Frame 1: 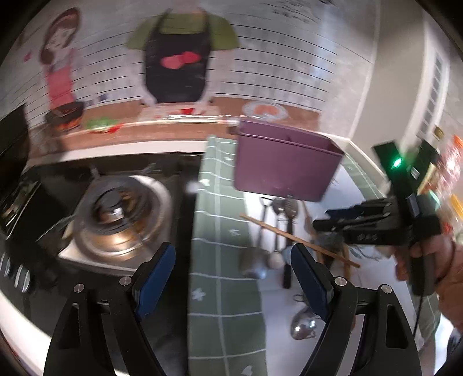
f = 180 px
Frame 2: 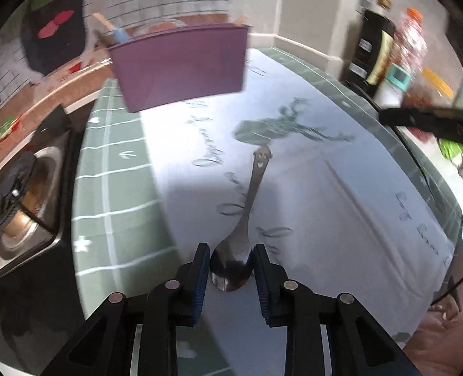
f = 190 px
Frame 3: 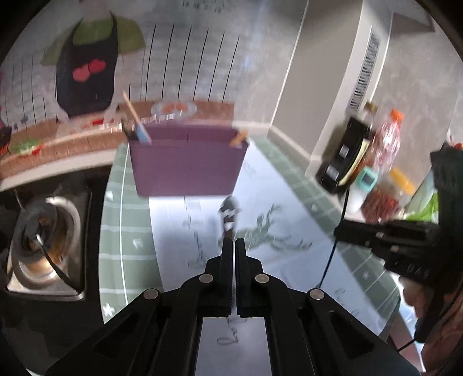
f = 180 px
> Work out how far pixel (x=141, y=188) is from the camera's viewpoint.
Maybe 27.2 cm.
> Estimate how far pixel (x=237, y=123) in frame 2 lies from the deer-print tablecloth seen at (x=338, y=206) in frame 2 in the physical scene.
Just about 14.4 cm.
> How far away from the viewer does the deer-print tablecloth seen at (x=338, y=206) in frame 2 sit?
15.4 cm.
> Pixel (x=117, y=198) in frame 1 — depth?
Looks like 22.4 cm.
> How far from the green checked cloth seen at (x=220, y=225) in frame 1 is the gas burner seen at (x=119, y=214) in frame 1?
My estimate is 14.8 cm.
